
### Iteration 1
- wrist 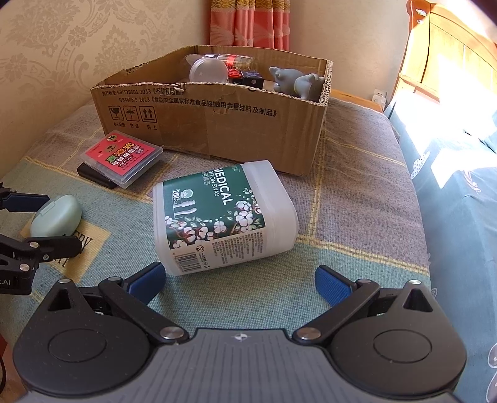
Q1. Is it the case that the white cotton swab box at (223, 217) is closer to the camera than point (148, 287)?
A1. no

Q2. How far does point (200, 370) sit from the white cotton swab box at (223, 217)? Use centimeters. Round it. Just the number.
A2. 9


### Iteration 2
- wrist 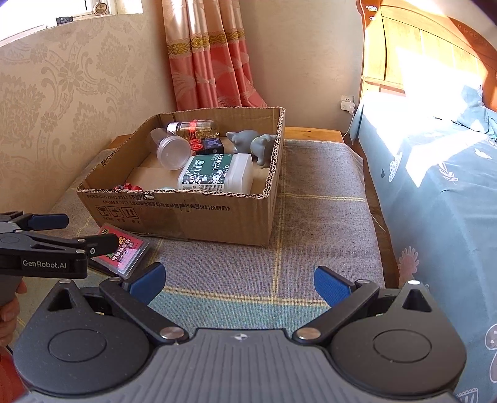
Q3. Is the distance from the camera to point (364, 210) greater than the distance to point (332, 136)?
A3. no

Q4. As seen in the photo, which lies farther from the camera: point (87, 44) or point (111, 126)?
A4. point (111, 126)

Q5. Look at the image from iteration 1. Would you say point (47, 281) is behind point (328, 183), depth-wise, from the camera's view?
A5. no

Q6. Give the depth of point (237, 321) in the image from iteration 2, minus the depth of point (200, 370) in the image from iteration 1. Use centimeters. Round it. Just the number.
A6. 16

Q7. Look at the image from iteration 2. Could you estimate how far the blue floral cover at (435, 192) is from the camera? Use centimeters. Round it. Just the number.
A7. 47

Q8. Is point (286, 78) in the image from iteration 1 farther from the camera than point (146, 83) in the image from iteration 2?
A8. no

